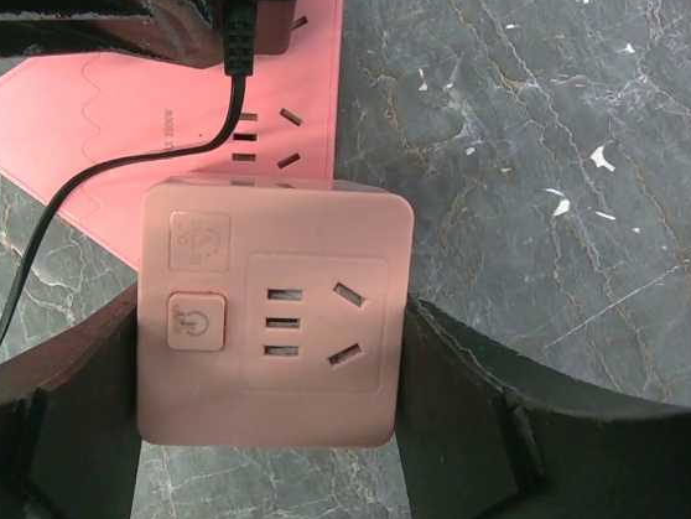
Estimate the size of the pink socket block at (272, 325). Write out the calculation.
True size ≈ 5.9 cm
Edge pixels: (268, 444), (279, 180)
Apparent size = √((279 − 268)² + (444 − 180)²) = 264 px
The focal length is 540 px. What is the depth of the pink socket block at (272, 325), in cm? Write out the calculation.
Depth = focal length × true size / apparent size = 540 × 5.9 / 264 = 12.1 cm
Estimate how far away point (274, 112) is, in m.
0.18
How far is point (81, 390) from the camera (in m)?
0.09
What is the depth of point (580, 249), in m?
0.21
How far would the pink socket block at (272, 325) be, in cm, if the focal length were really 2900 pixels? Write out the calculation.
Depth = focal length × true size / apparent size = 2900 × 5.9 / 264 = 64.8 cm
